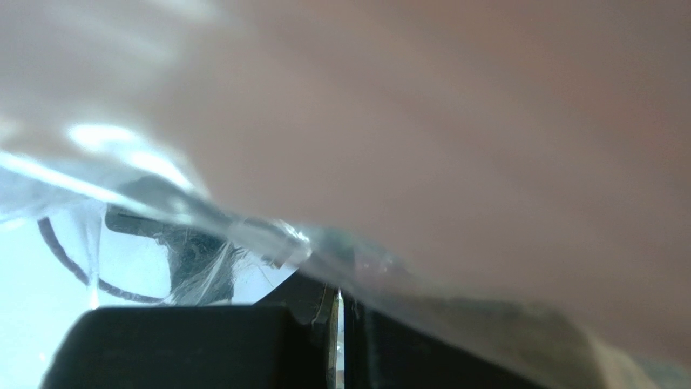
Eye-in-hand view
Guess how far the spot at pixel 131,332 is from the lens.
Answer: 32 millimeters.
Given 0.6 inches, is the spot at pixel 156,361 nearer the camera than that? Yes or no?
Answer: No
